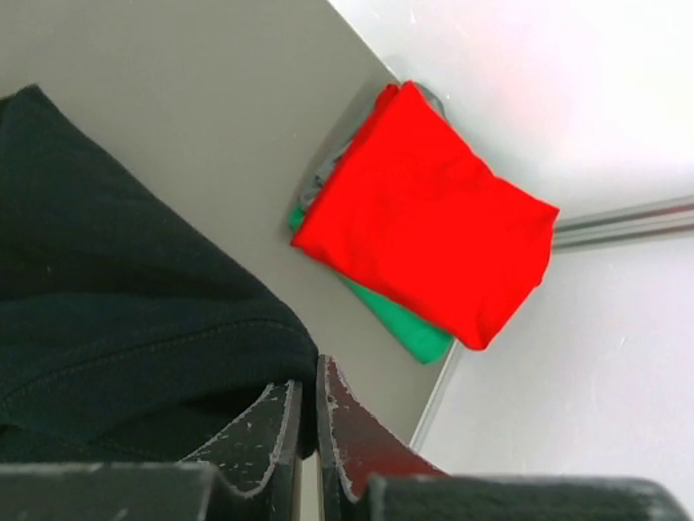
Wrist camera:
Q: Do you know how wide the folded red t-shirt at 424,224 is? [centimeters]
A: 22.3 centimeters
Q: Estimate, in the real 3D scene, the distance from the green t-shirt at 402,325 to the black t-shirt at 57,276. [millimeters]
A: 353 millimeters
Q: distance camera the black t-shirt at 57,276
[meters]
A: 0.263 meters
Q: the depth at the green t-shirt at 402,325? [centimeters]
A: 54.0 centimeters
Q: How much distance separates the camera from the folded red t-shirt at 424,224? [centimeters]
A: 49.0 centimeters
